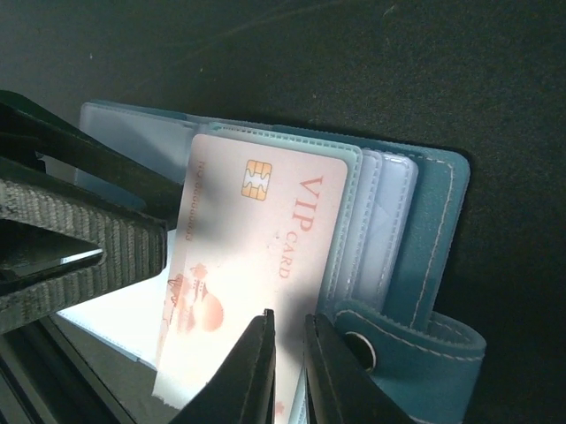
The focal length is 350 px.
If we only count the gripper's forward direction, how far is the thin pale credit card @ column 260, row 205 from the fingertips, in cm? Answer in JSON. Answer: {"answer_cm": 2.1}
